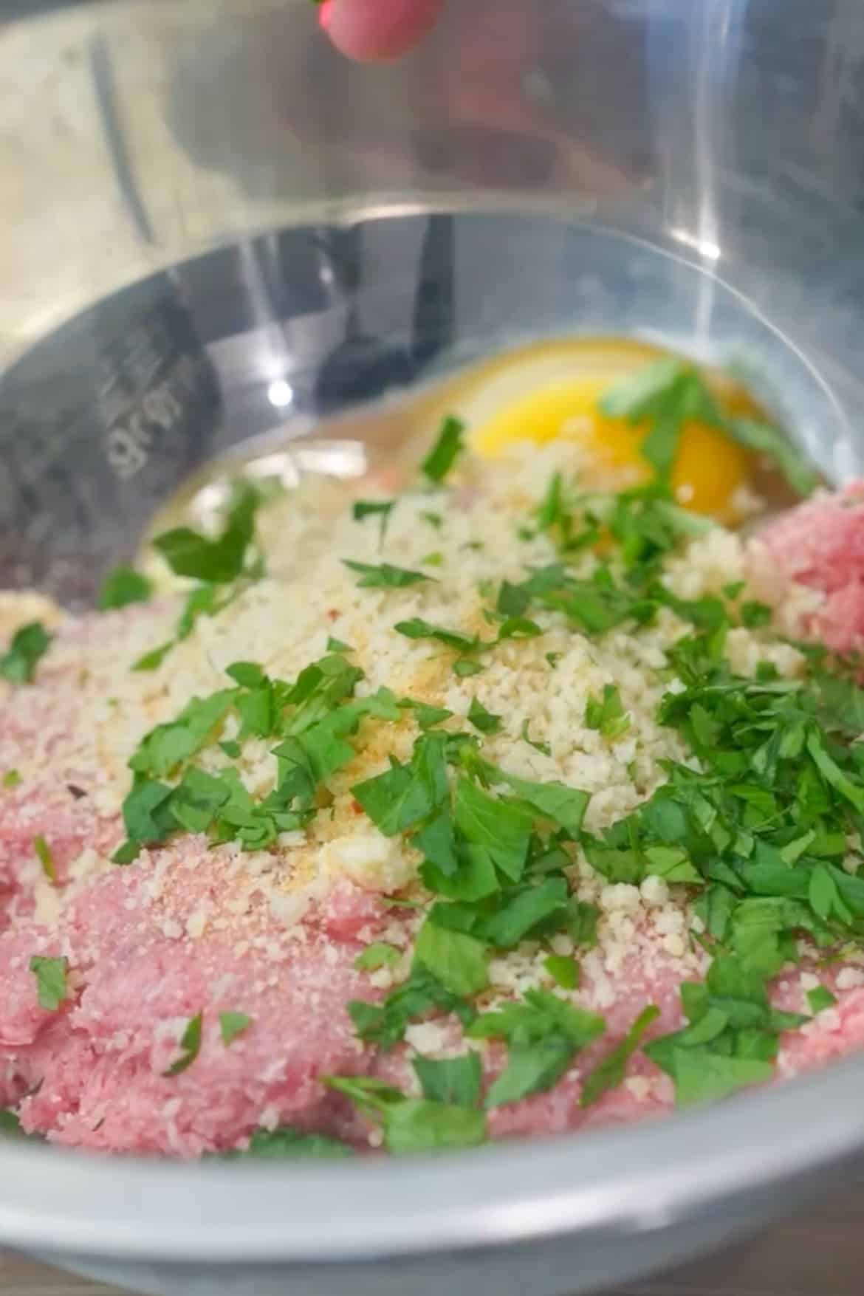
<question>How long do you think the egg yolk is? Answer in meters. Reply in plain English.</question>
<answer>The physical length of the egg yolk comes to roughly 0.041 metres.</answer>
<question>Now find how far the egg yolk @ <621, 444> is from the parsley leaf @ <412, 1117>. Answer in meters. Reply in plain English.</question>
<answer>The distance from the parsley leaf @ <412, 1117> to the egg yolk @ <621, 444> is 0.130 metres.</answer>
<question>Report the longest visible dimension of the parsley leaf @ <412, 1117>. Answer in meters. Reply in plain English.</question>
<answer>The estimated length of the parsley leaf @ <412, 1117> is 0.020 metres.</answer>
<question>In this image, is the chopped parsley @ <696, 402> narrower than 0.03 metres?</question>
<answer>Yes.</answer>
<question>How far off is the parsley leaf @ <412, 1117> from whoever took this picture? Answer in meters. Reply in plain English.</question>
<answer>From the viewpoint of this photo, the parsley leaf @ <412, 1117> is 0.218 metres away.</answer>
